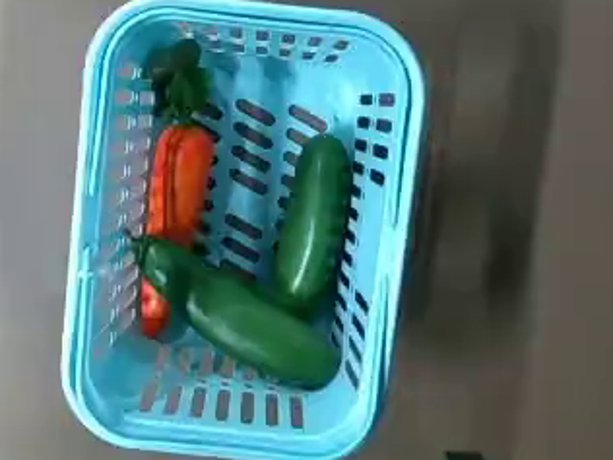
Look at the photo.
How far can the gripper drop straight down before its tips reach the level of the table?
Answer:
44.4 cm
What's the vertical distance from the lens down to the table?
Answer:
59.2 cm
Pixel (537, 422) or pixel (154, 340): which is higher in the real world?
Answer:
Pixel (154, 340)
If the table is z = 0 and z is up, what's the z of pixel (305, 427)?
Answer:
13.0 cm
